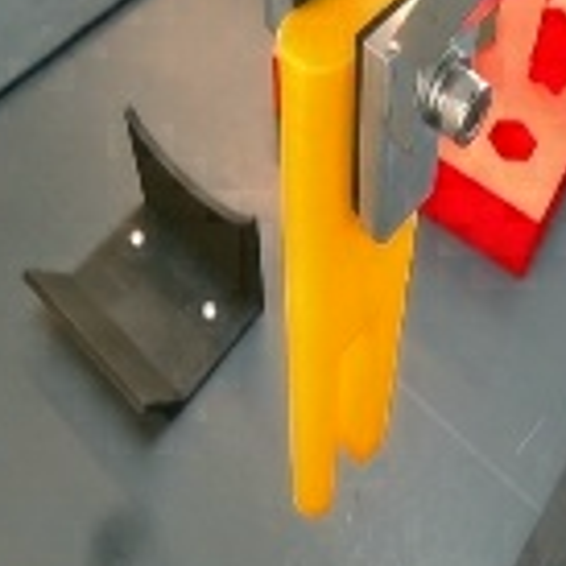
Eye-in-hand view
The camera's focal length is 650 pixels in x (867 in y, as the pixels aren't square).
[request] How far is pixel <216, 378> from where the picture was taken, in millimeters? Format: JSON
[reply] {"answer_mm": 436}
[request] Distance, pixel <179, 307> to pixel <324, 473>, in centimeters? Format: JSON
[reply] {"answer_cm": 25.2}
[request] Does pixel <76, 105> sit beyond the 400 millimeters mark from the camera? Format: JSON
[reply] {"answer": true}
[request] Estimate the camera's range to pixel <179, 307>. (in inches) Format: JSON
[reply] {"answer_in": 17.9}
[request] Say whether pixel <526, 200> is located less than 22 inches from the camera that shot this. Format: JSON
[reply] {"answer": true}
